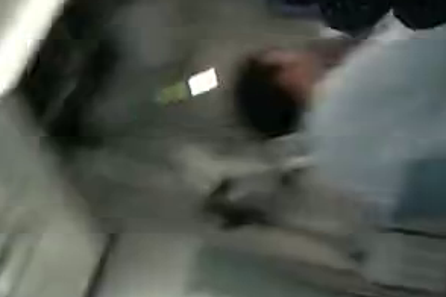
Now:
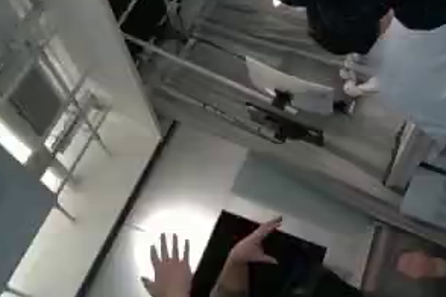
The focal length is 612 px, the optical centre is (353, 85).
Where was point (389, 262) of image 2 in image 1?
out of view
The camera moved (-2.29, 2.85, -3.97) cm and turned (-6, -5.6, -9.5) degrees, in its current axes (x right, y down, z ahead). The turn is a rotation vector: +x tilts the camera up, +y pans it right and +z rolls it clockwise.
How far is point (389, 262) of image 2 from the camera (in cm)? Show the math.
In image 1: out of view, so can't triangulate
Depth by eye ≈ 385.9 cm
